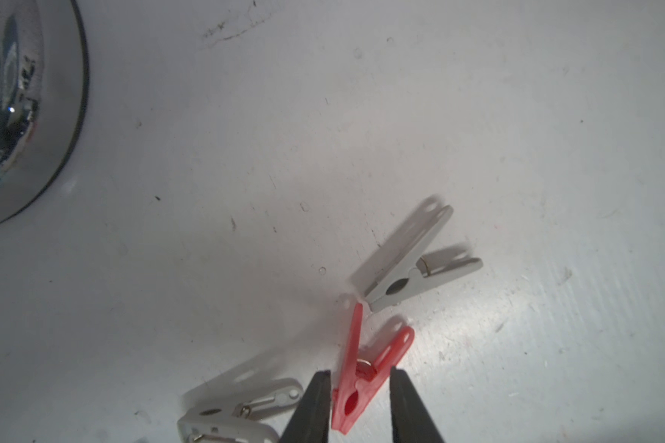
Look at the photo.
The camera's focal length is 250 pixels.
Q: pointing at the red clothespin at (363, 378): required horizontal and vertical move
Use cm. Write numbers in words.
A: One centimetre to the right, three centimetres down
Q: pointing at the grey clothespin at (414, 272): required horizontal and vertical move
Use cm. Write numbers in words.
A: Four centimetres to the right, one centimetre up
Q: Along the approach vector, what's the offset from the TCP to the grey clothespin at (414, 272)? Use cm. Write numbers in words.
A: Four centimetres
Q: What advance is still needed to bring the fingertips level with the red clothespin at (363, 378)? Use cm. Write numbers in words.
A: Two centimetres
